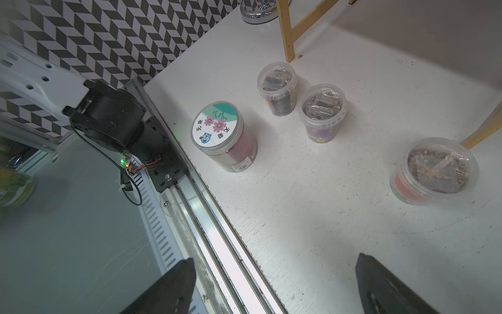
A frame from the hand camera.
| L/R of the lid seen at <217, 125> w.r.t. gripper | left |
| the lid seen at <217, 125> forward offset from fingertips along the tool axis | 0.187 m |
